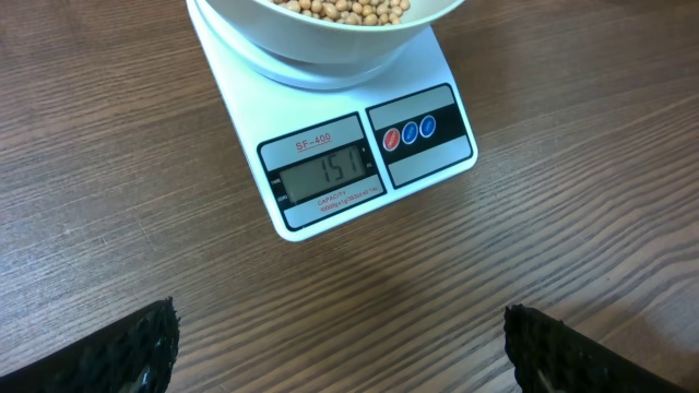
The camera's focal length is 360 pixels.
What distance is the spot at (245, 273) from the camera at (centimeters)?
Around 21.3 centimeters
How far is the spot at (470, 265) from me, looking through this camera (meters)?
Around 0.253 meters
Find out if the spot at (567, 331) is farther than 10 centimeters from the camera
No
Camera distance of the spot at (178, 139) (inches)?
Around 8.4 inches
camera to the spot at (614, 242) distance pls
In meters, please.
Around 0.291 meters
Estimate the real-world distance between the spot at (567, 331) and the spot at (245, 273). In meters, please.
Around 0.176 meters
